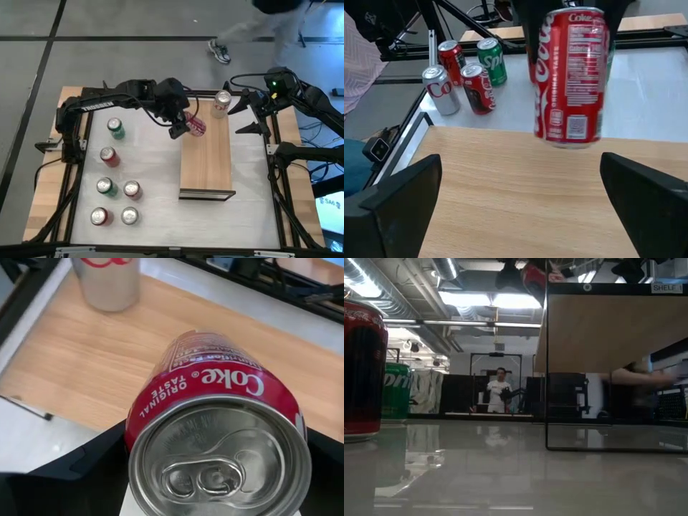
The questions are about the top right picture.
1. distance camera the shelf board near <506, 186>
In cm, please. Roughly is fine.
roughly 30 centimetres
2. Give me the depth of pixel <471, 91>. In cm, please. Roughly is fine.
roughly 54 centimetres
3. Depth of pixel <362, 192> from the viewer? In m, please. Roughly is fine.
roughly 0.07 metres
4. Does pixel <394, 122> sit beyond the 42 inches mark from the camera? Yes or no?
yes
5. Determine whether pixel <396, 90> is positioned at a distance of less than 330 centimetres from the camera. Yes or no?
yes
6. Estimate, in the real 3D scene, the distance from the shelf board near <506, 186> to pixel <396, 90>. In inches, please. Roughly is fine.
roughly 93 inches
